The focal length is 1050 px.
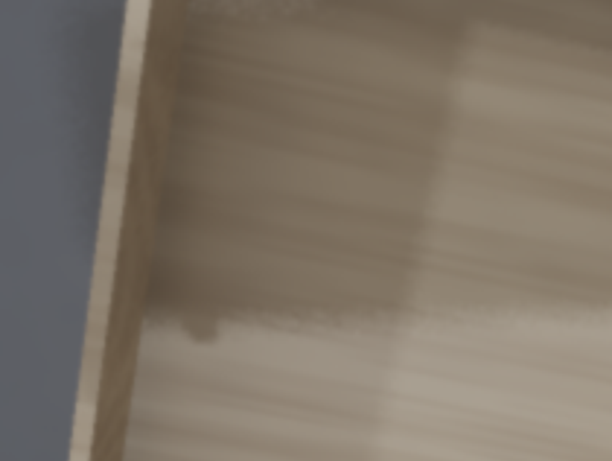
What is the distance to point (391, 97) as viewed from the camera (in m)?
0.204

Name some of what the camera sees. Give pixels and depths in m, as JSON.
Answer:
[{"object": "tray", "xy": [502, 266], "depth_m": 0.211}]

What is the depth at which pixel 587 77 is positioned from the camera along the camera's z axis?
19.8cm

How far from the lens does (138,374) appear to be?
228mm

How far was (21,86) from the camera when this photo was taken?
8.53 inches

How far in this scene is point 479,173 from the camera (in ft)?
0.677
